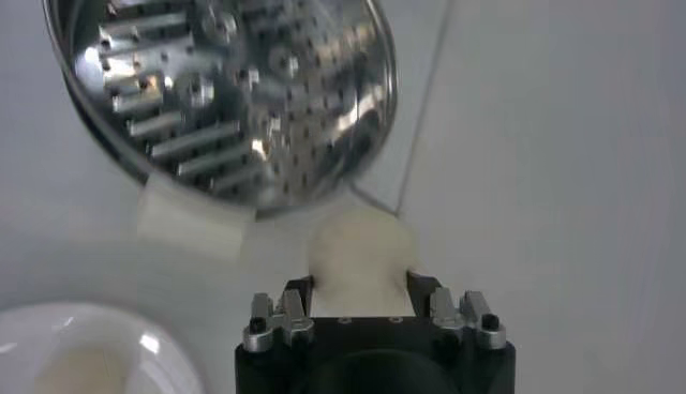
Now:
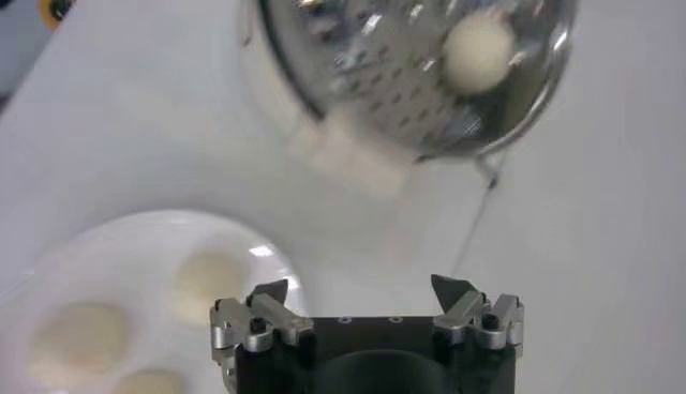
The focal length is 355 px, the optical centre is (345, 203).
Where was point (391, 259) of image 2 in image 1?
hidden
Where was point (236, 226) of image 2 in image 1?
[105, 308]
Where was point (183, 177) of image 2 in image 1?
[42, 265]
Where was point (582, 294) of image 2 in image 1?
[508, 315]
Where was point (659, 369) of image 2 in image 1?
[601, 375]
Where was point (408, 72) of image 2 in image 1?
[251, 134]
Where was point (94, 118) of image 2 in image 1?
out of view
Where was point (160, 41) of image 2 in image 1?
[4, 133]
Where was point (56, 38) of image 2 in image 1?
out of view
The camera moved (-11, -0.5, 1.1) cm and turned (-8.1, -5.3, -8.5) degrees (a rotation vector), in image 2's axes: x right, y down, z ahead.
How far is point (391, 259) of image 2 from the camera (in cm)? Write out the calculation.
In image 1: hidden, so can't triangulate
Estimated depth ~ 52.2 cm
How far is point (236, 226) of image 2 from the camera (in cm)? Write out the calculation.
In image 1: (105, 308)
Lens distortion: small
With the camera's turn undone = (105, 308) rotated by (8.1, 5.3, 8.5) degrees = (147, 220)
Disparity in x = 147 - 236 = -89 px
Pixels from centre = 147 - 345 = -198 px
Depth = (focal length * move right - pixels from centre * move ahead) / disparity = (355 * (-11) - (-198) * 1.1) / (-89) = (-3905 - (-217.8)) / (-89) = -3687.2 / (-89) = 41.4 cm
